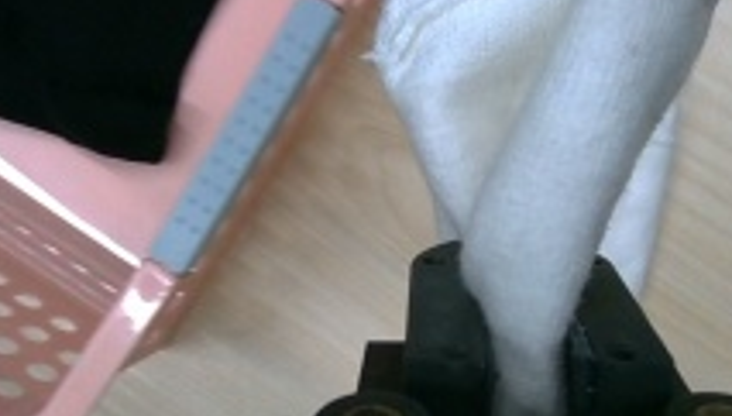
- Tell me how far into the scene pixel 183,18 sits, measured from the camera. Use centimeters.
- around 27cm
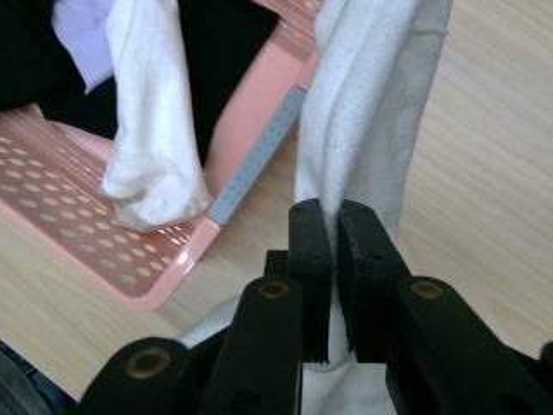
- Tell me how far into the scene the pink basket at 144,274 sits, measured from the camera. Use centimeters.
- around 23cm
